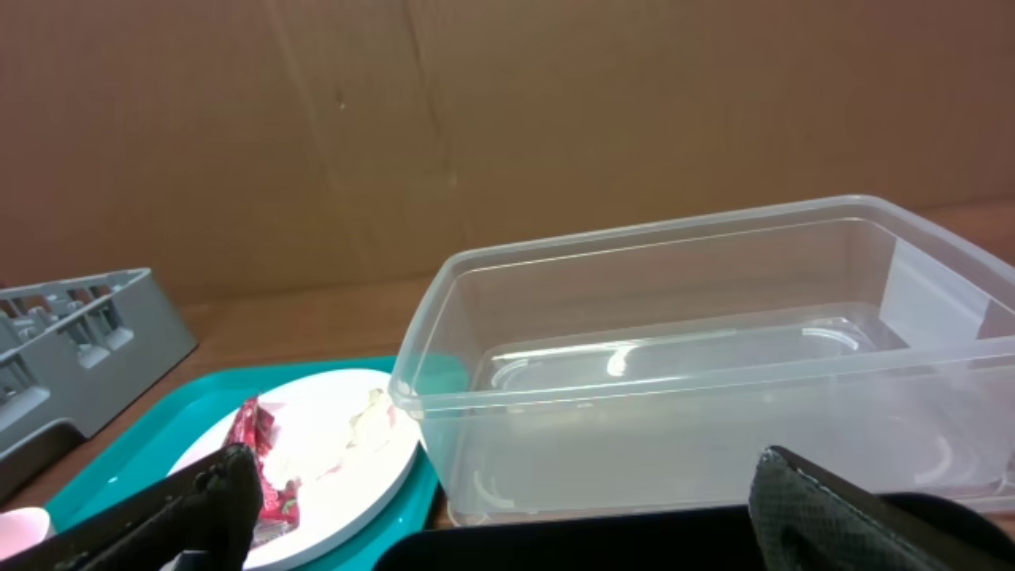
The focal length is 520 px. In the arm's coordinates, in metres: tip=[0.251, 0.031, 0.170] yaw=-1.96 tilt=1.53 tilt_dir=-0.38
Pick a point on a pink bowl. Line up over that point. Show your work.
Pink bowl: pixel (26, 528)
Going straight down, the gripper lands: below the picture
Error right in the picture ~ -0.322 m
Error up in the picture ~ 0.138 m
Picture right, in the arm's axes = (cos(yaw), sin(yaw)) = (cos(-1.96), sin(-1.96)) = (-0.379, -0.925)
Picture up, in the arm's axes = (-sin(yaw), cos(yaw)) = (0.925, -0.379)
Move = error right * picture right + error up * picture up = -0.322 * (-0.379, -0.925) + 0.138 * (0.925, -0.379) = (0.250, 0.246) m
New position = tip + move = (0.251, 0.031) + (0.250, 0.246) = (0.501, 0.277) m
Length of the move = sqrt(0.250**2 + 0.246**2) = 0.351 m
Already lined up (within 0.02 m)? 0.351 >= 0.02, so no
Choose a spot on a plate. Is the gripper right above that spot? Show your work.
Plate: pixel (322, 397)
Going straight down, the gripper lands: below the picture
Error right in the picture ~ -0.191 m
Error up in the picture ~ 0.271 m
Picture right, in the arm's axes = (cos(yaw), sin(yaw)) = (cos(-1.96), sin(-1.96)) = (-0.379, -0.925)
Picture up, in the arm's axes = (-sin(yaw), cos(yaw)) = (0.925, -0.379)
Move = error right * picture right + error up * picture up = -0.191 * (-0.379, -0.925) + 0.271 * (0.925, -0.379) = (0.323, 0.074) m
New position = tip + move = (0.251, 0.031) + (0.323, 0.074) = (0.574, 0.105) m
Length of the move = sqrt(0.323**2 + 0.074**2) = 0.331 m
Lined up (within 0.02 m)? 0.331 >= 0.02, so no
